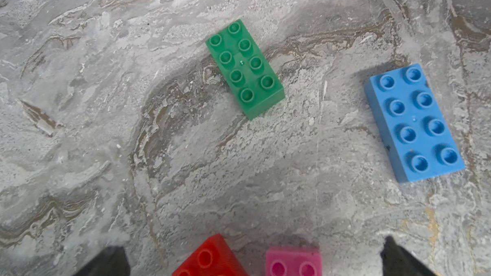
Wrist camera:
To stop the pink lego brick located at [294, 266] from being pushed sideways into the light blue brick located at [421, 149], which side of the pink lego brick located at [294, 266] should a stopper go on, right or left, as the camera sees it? Right.
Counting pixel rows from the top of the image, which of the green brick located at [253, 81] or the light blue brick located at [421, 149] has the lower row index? The green brick.
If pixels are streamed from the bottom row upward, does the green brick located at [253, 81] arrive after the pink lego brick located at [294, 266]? Yes.
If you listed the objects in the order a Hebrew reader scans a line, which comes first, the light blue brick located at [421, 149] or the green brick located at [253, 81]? The light blue brick.
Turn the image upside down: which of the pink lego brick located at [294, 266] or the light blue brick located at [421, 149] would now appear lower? The light blue brick.
